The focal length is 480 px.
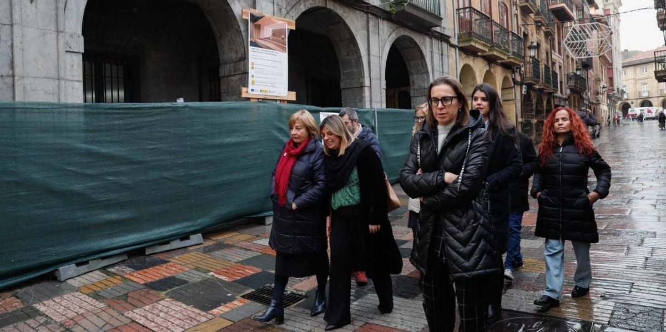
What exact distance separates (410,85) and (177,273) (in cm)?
1238

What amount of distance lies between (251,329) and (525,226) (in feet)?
16.2

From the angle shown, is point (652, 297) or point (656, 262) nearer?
point (652, 297)

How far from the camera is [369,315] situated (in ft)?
12.8

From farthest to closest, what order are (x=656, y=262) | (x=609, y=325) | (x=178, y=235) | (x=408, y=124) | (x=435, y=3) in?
(x=435, y=3), (x=408, y=124), (x=178, y=235), (x=656, y=262), (x=609, y=325)

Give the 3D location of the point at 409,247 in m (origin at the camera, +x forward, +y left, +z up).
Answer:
(6.08, -0.98, -1.05)

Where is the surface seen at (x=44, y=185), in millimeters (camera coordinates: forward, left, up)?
(4820, 2929, -200)

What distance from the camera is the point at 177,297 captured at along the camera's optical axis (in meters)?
4.46

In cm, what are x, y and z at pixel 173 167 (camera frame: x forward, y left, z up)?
(598, 200, -2)

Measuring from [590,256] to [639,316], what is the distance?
1801 millimetres

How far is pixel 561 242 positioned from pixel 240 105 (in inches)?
187

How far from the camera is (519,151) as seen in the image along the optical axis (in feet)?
13.0

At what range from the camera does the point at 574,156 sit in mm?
3832

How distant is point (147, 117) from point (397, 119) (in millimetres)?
7311

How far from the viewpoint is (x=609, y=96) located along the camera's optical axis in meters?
67.9

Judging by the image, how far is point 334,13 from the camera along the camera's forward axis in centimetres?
1169

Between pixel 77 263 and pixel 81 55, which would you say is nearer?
pixel 77 263

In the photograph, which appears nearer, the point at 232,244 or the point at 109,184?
the point at 109,184

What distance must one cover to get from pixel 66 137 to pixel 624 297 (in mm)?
5551

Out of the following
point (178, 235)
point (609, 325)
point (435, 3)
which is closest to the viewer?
point (609, 325)

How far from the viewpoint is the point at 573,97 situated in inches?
1537

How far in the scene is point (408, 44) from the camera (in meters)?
15.3

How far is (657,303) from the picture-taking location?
12.7 feet
